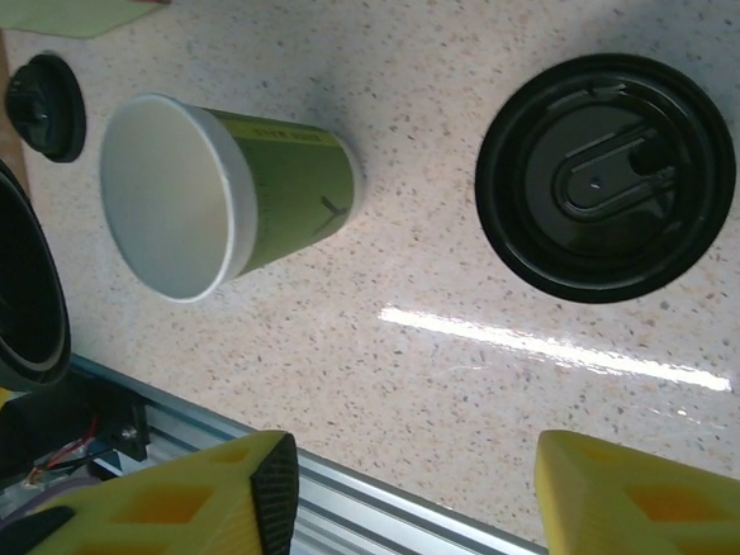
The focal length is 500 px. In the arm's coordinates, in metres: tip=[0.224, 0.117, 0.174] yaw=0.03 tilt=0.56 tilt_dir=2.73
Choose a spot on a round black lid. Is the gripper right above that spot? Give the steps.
Round black lid: at (33, 322)
Spot straight below the gripper: (562, 298)
Gap right in the image ≈ -0.160 m
Gap up in the image ≈ -0.002 m
Image right, in the arm's axes = (cos(yaw), sin(yaw)) = (cos(0.03), sin(0.03)) = (1.000, 0.030)
Image up, in the arm's axes = (-sin(yaw), cos(yaw)) = (-0.030, 1.000)
Move = gap right × image right + gap up × image up = -0.160 × (1.000, 0.030) + (-0.002) × (-0.030, 1.000) = (-0.160, -0.007) m
Goal = tip + move = (0.224, 0.117) + (-0.160, -0.007) = (0.064, 0.110) m
Distance to move = √((-0.160)² + (-0.007)²) = 0.160 m
Lined up (within 0.02 m)? 0.160 ≥ 0.02, so no
